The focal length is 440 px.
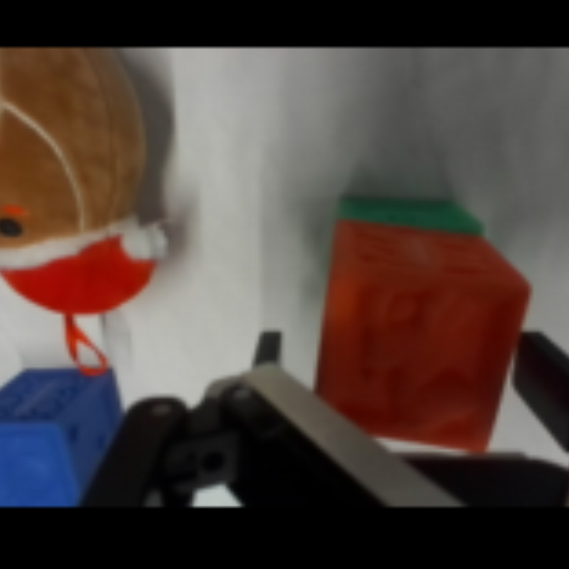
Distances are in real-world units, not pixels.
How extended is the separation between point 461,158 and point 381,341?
11.5cm

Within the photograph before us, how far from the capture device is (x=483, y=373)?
0.12 metres

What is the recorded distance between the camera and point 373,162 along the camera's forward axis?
19.8 cm

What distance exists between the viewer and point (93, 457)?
23.5 centimetres

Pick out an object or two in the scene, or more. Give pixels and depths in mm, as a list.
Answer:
- blue cube (34, 435): 215 mm
- green cube (410, 213): 178 mm
- gingerbread-man toy (31, 169): 151 mm
- red cube (421, 333): 117 mm

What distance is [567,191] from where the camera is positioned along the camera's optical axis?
0.19 metres

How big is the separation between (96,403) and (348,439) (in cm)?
19.1

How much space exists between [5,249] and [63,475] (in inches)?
4.61

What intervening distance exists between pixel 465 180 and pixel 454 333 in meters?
0.11

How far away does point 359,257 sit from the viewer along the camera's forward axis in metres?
0.13

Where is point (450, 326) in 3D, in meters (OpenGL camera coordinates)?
(0.045, -0.011, -0.116)

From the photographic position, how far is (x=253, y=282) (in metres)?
0.22

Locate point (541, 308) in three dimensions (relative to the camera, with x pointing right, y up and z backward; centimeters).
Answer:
(12.5, -1.2, -20.8)

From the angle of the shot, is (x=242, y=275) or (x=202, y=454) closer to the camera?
(x=202, y=454)

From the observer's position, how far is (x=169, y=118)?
20.5 cm

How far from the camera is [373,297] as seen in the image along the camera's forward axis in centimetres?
11.6

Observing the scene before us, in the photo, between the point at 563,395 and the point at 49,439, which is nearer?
the point at 563,395

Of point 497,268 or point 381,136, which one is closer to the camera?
point 497,268
